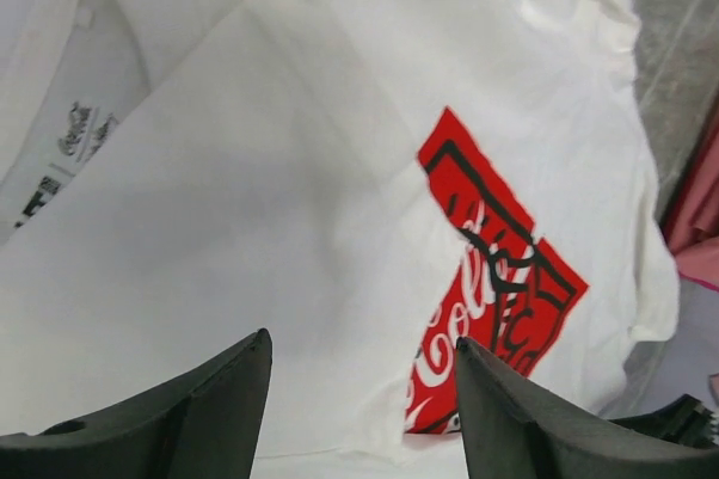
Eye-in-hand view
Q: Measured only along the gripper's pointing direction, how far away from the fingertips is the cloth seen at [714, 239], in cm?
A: 24.0
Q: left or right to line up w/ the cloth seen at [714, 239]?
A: right
